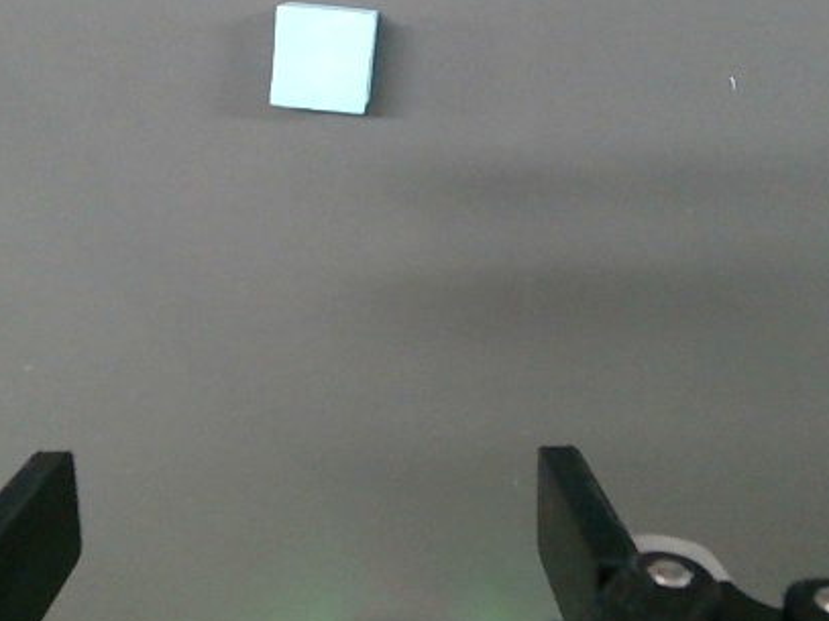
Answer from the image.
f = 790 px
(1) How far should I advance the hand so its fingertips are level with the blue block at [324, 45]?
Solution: around 31.0 centimeters
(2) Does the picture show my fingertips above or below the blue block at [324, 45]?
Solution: below
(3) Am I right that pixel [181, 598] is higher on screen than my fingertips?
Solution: no
